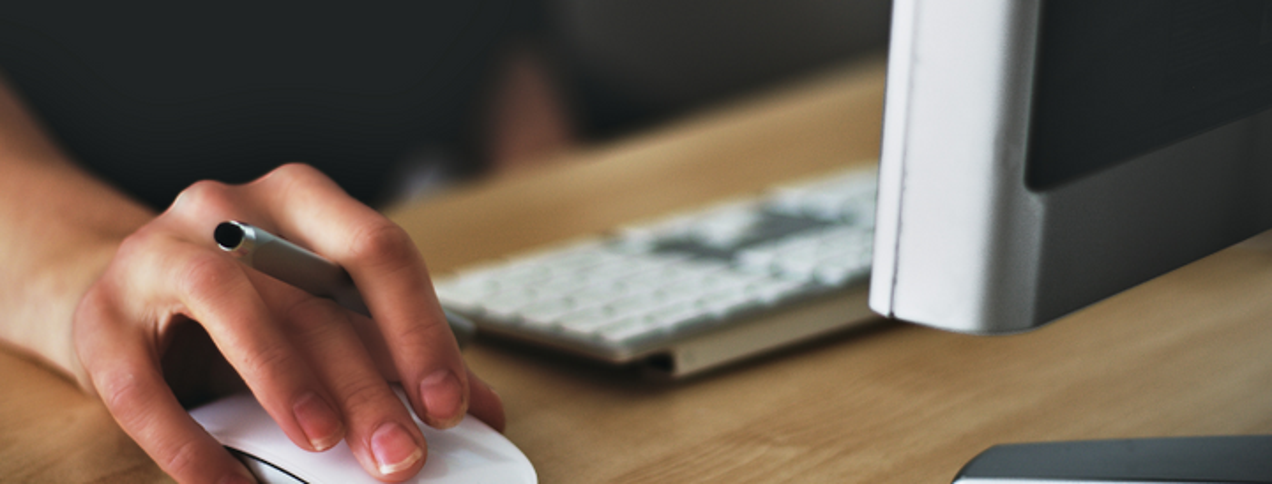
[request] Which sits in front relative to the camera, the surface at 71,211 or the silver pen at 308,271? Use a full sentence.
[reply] Of the surface at 71,211 and the silver pen at 308,271, the lower depth value goes to the silver pen at 308,271.
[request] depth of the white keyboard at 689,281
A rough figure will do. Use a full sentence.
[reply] The white keyboard at 689,281 appears at a camera distance of 82 cm.
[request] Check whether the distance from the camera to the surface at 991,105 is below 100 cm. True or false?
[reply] True
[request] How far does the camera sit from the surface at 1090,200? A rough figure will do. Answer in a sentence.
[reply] The camera's distance to the surface at 1090,200 comes out to 54 cm.
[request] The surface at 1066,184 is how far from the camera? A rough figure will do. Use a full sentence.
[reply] The camera sees the surface at 1066,184 at a depth of 53 cm.
